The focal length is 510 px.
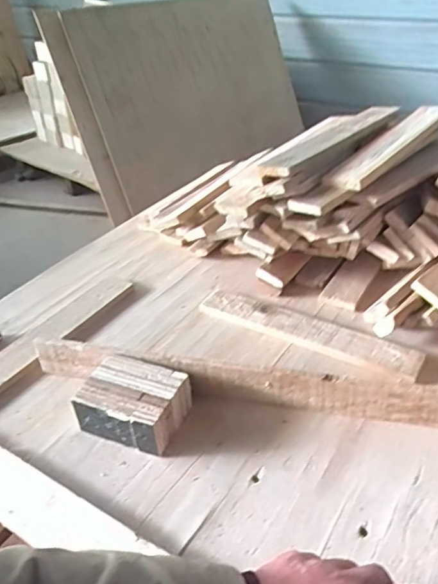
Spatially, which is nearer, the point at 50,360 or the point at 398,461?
the point at 398,461

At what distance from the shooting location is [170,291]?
0.932m

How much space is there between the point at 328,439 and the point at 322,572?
24.8cm

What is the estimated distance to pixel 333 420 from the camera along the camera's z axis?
649 mm

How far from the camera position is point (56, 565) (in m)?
0.336

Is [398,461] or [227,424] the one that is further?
[227,424]

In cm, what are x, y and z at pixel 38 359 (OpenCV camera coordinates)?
(-26.6, 9.9, 75.3)

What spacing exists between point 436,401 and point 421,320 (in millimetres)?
166

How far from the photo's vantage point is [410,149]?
0.822 metres

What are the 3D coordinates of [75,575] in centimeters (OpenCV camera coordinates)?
(-9.4, 18.6, 33.2)

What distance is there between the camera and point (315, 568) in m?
0.388

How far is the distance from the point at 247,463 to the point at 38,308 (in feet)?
1.635

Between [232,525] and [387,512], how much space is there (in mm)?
167

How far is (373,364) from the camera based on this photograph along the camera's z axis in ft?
2.346

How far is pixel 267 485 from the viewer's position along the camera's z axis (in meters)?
0.579

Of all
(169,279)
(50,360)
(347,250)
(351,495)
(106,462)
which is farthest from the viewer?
(169,279)

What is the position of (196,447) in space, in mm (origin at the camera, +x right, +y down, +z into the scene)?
(-28, 193, 630)

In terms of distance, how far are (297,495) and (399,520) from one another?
109mm

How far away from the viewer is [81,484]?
0.600 m

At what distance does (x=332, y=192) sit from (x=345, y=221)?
0.197ft

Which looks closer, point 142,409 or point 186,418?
point 142,409

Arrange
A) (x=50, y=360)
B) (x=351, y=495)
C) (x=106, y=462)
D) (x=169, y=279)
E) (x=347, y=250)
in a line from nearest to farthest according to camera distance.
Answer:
1. (x=351, y=495)
2. (x=106, y=462)
3. (x=50, y=360)
4. (x=347, y=250)
5. (x=169, y=279)

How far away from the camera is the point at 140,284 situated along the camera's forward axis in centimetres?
95.0
